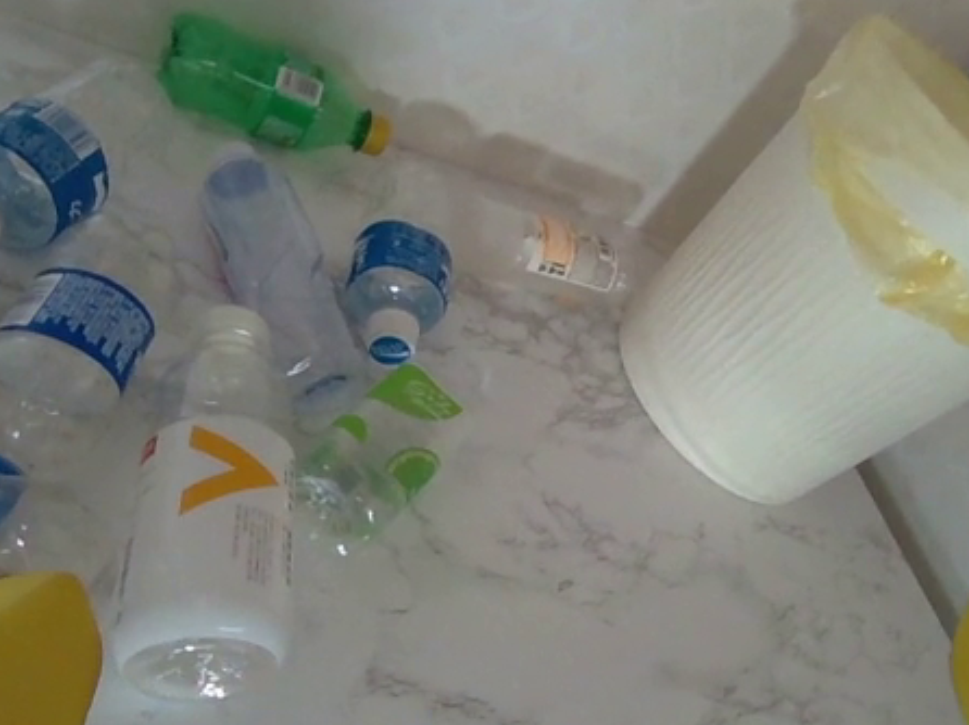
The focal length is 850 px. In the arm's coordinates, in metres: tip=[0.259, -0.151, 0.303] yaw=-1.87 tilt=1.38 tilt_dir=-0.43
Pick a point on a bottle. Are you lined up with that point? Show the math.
Bottle: at (203, 624)
Going straight down, the gripper lands: below the picture
Offset right in the picture ≈ 0.010 m
Offset up in the picture ≈ 0.110 m
Picture right, in the arm's axes = (cos(yaw), sin(yaw)) = (cos(-1.87), sin(-1.87)) = (-0.295, -0.956)
Picture up, in the arm's axes = (-sin(yaw), cos(yaw)) = (0.956, -0.295)
Move = offset right × picture right + offset up × picture up = 0.010 × (-0.295, -0.956) + 0.110 × (0.956, -0.295) = (0.102, -0.042) m
New position = tip + move = (0.259, -0.151) + (0.102, -0.042) = (0.361, -0.193) m
Distance to move = √(0.102² + (-0.042)²) = 0.110 m
Lined up (within 0.02 m)? 0.110 ≥ 0.02, so no
